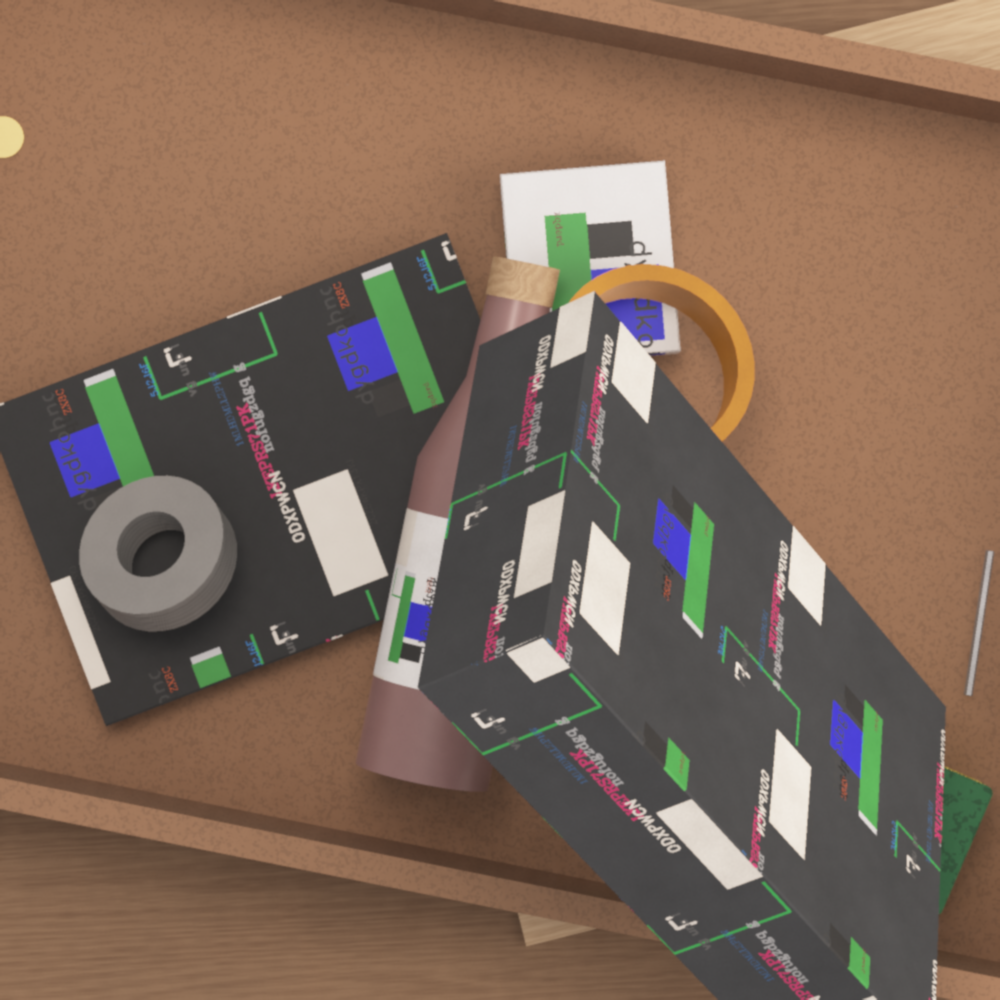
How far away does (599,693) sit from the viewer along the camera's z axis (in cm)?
132.6

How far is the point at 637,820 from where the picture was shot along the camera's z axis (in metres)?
1.369

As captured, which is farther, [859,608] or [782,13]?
[782,13]

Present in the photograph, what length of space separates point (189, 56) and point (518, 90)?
0.493 ft

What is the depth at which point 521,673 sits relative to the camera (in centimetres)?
132.1

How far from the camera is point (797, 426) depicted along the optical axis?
5.422 feet

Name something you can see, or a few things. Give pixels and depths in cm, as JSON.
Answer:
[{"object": "box", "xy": [683, 678], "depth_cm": 138.6}, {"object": "book", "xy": [271, 452], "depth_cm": 163.5}]

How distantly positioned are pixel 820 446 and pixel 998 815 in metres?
0.186

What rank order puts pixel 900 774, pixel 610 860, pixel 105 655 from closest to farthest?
pixel 610 860
pixel 900 774
pixel 105 655

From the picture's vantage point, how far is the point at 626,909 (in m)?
1.580

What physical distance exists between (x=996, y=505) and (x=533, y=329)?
298 millimetres

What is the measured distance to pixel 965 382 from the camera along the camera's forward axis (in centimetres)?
165.3

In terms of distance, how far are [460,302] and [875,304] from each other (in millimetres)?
189

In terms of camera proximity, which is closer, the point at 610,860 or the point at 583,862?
the point at 610,860

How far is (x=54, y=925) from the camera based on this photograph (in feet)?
5.438

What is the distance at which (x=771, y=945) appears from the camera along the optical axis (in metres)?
1.409

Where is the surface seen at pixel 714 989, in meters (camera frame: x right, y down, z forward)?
(0.084, 0.193, 1.431)

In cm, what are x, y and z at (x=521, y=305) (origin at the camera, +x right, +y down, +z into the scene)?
(0.9, -8.5, 158.6)
